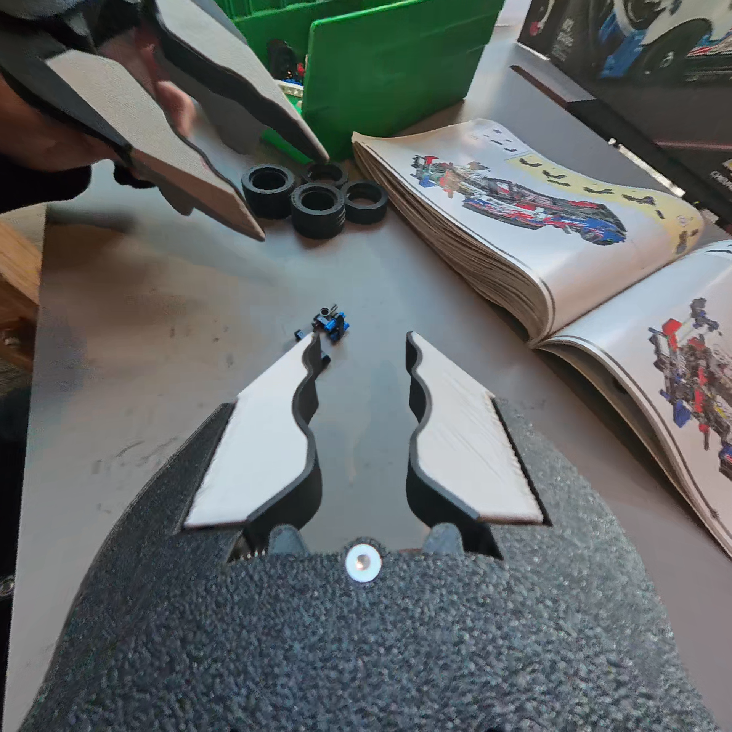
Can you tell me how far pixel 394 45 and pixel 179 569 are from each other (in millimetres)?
369

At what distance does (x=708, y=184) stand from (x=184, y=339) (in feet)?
1.798

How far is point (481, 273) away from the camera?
22.3 centimetres

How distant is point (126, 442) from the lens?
6.51 inches

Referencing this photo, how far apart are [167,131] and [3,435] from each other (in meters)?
0.269

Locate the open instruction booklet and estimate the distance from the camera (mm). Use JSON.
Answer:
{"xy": [535, 222], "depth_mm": 236}

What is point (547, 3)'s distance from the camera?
45.5cm

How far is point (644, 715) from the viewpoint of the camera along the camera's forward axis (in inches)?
1.48

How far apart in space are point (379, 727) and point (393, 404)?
0.506 ft

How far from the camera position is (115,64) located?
0.448ft

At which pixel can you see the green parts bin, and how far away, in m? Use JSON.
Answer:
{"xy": [396, 59], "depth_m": 0.269}

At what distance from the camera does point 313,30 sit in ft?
0.664

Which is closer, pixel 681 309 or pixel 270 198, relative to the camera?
pixel 681 309

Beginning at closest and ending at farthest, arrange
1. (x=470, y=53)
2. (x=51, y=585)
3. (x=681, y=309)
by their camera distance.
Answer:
(x=51, y=585), (x=681, y=309), (x=470, y=53)

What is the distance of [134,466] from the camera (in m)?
0.160

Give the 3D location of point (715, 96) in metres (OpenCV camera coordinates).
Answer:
(0.367, -0.283, 0.322)

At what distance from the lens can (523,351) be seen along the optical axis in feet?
0.706

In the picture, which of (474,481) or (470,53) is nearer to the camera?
(474,481)

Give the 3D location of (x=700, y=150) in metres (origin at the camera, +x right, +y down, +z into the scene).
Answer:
(0.371, -0.239, 0.340)
